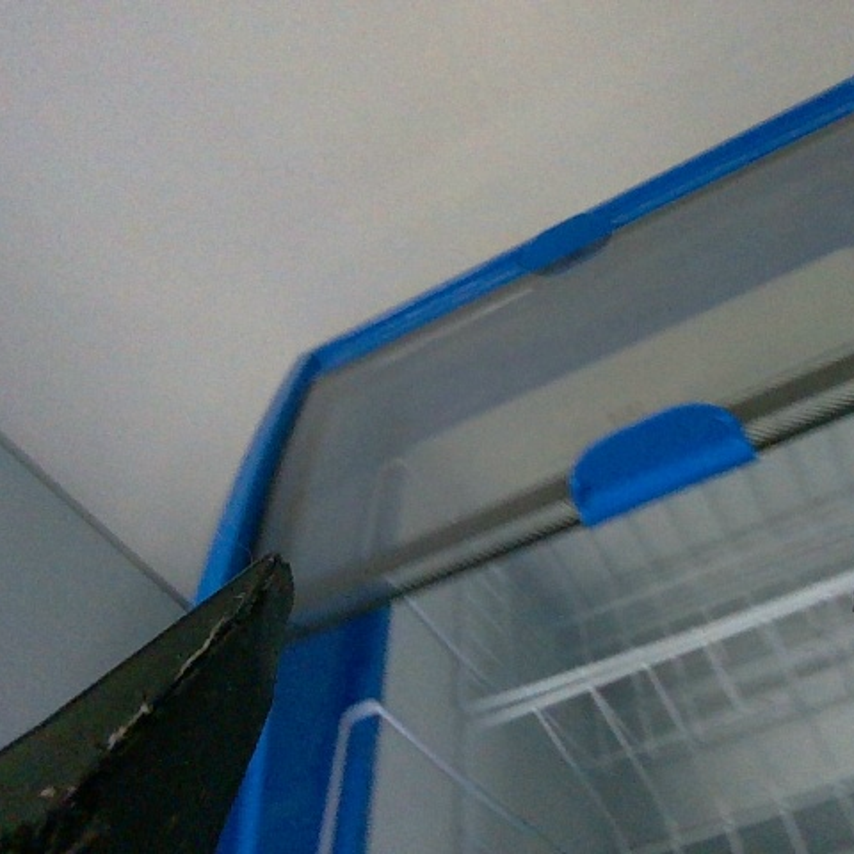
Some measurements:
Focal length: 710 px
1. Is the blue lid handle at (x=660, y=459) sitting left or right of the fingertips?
right
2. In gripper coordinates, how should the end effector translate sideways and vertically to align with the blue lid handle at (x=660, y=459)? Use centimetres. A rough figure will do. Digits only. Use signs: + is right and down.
6, 9
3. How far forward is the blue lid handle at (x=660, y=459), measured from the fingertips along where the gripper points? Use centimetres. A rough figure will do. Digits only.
18
